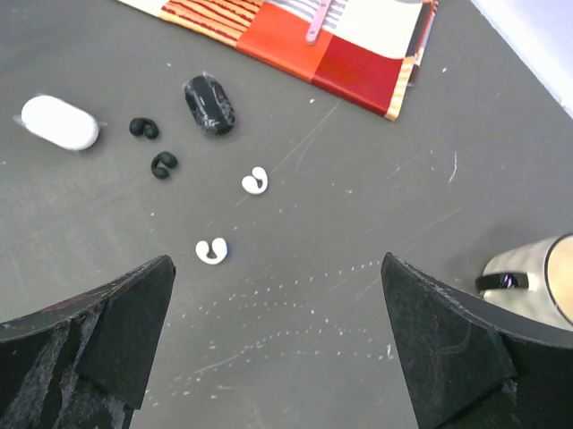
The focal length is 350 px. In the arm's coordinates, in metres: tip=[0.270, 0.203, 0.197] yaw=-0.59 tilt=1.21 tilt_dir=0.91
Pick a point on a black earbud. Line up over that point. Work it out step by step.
Black earbud: at (140, 125)
Where the gripper would land: (241, 304)
Offset right in the image ≈ -0.108 m
Offset up in the image ≈ 0.166 m
Image right, in the arm's axes = (cos(yaw), sin(yaw)) = (cos(-0.59), sin(-0.59)) = (0.831, -0.556)
Image up, in the arm's axes = (-sin(yaw), cos(yaw)) = (0.556, 0.831)
Move = offset right × image right + offset up × image up = -0.108 × (0.831, -0.556) + 0.166 × (0.556, 0.831) = (0.003, 0.198) m
Goal = tip + move = (0.270, 0.203) + (0.003, 0.198) = (0.273, 0.401) m
Length of the move = √(0.003² + 0.198²) = 0.198 m
Lined up before moving (within 0.02 m)? 0.198 ≥ 0.02, so no
